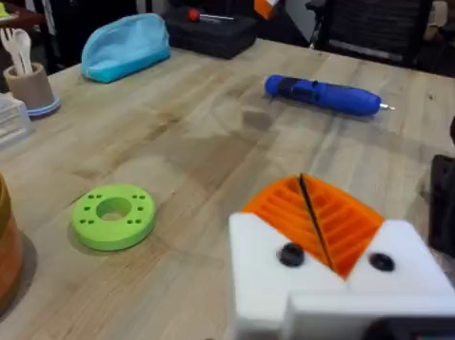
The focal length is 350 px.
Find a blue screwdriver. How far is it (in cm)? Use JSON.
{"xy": [351, 101], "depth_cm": 59.7}
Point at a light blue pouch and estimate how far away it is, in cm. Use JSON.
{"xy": [127, 45], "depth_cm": 69.7}
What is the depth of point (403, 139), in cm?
56.5
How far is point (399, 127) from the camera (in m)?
0.593
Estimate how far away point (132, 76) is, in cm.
70.7
